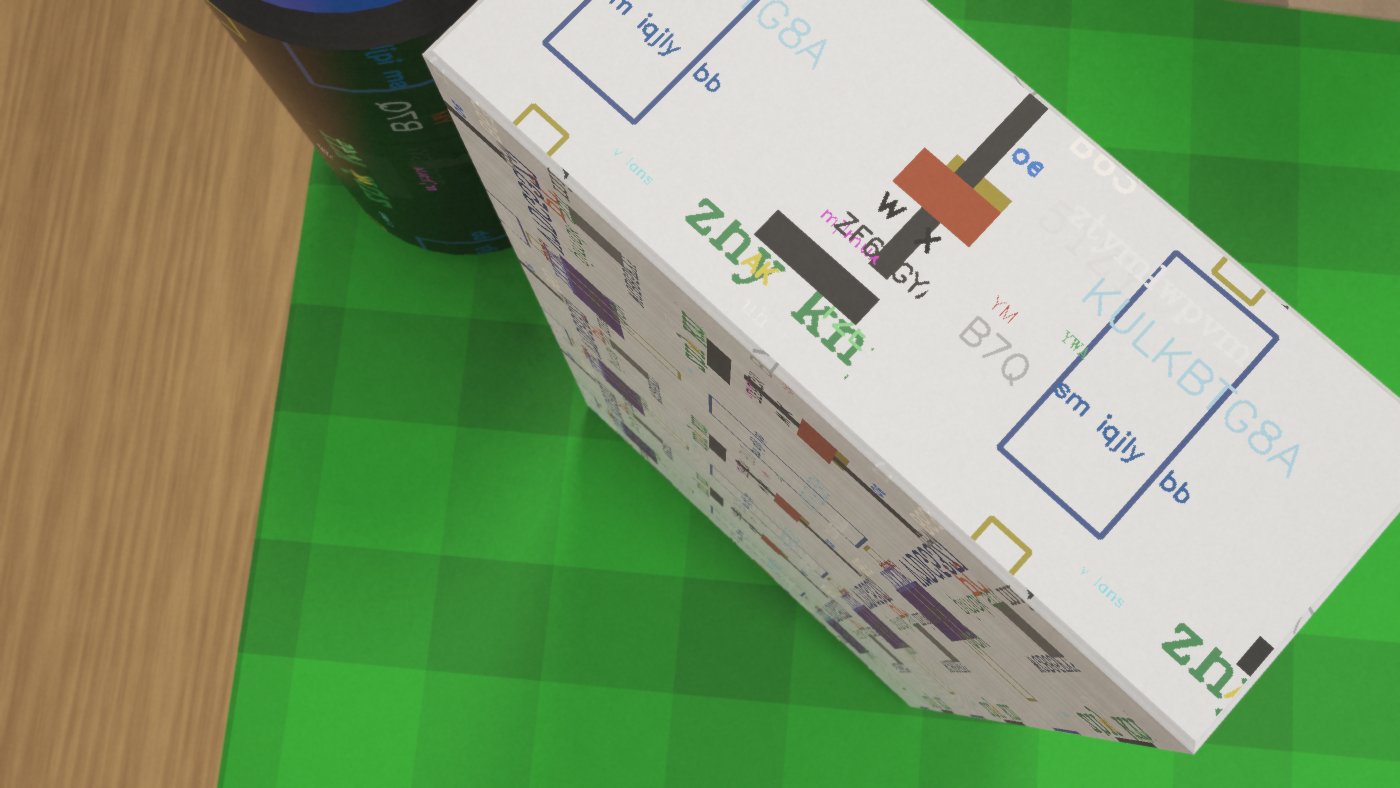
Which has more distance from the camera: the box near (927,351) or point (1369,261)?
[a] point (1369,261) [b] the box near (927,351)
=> a
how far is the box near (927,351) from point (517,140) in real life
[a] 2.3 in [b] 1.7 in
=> b
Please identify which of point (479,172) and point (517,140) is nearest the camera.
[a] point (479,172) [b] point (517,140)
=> b
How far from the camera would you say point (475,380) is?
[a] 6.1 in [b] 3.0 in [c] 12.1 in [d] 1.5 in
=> c
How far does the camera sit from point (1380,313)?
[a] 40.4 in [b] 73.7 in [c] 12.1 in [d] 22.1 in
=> c
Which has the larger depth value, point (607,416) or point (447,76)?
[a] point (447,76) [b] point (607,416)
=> b
